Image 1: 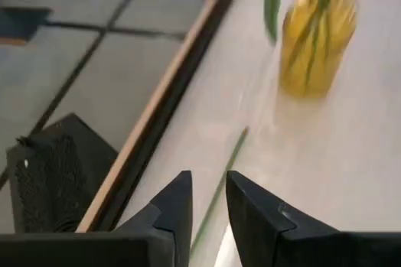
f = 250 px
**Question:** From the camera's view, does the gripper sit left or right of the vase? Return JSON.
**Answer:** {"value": "left"}

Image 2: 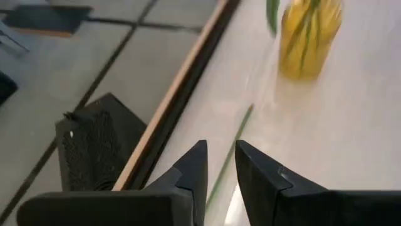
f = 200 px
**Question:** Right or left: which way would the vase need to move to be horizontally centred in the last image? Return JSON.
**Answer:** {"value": "left"}

